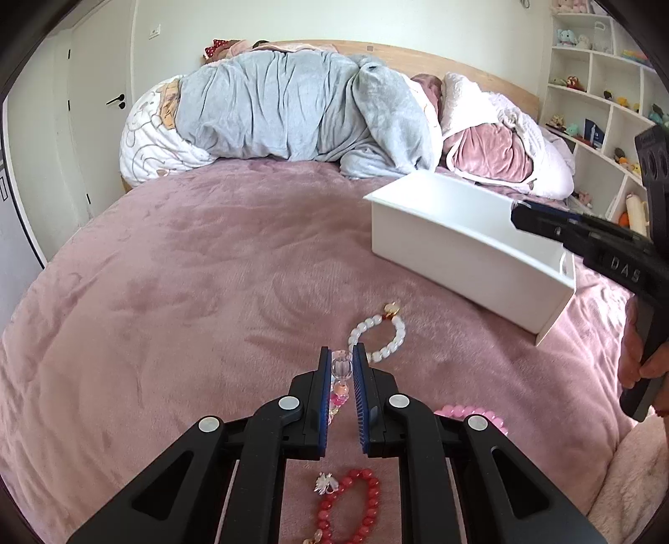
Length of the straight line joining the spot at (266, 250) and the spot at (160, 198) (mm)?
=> Around 408 mm
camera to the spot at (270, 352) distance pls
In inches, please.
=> Around 10.4 in
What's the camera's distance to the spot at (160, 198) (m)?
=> Around 0.526 m
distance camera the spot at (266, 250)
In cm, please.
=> Around 40.4 cm
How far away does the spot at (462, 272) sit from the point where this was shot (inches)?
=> Around 11.7 in
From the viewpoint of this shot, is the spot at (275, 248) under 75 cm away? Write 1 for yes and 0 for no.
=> 1
